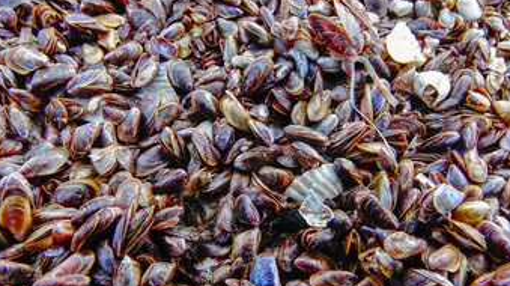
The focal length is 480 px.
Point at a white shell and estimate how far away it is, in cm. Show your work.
Pixel: (316, 184)
Opposite edges: (285, 191), (340, 179)
Size in the image = √((340 − 285)² + (191 − 179)²) = 56 px
True size ≈ 2.1 cm
Depth = focal length × true size ÷ size in the image = 480 × 2.1 ÷ 56 = 18.0 cm
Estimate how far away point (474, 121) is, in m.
0.193
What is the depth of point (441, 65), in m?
0.207
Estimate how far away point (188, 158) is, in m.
0.183
